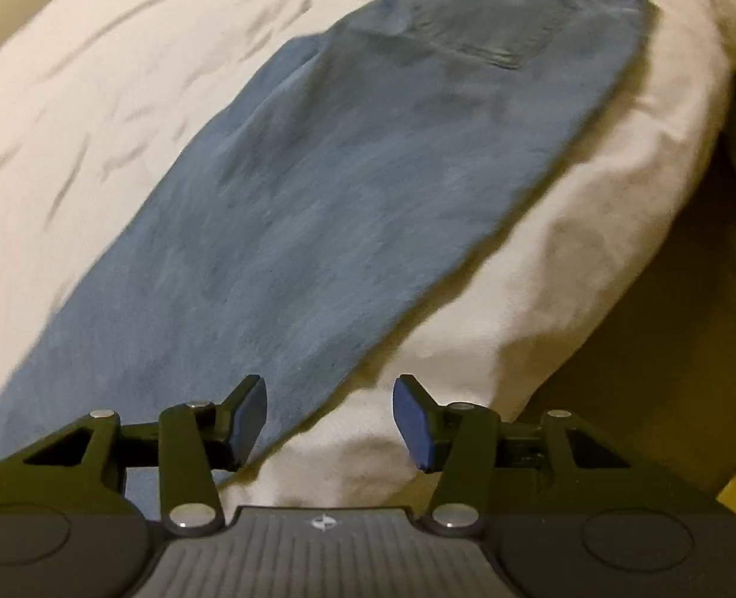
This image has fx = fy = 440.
Prompt: Need depth of the jeans @ (330, 181) from the camera.
Response: 25.6 centimetres.

Prompt: Guess how far the bed @ (33, 121) is from the lens.
Response: 44.1 centimetres.

Prompt: Work out whether point (46, 184) or point (247, 577) is the more distant one.
Response: Point (46, 184).

Prompt: Could you estimate how far point (509, 129) is from the camera?
Response: 24.9 centimetres.

